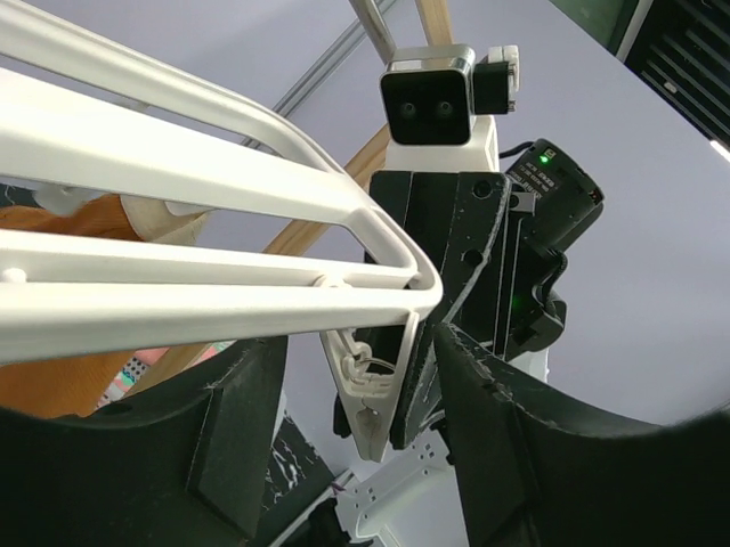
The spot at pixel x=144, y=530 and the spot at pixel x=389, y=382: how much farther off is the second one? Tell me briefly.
Around 3.1 in deeper.

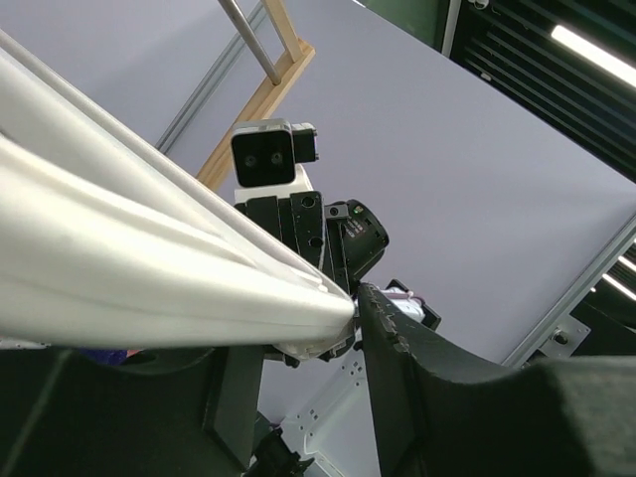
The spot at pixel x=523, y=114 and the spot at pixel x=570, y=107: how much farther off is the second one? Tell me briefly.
Around 77.1 in deeper.

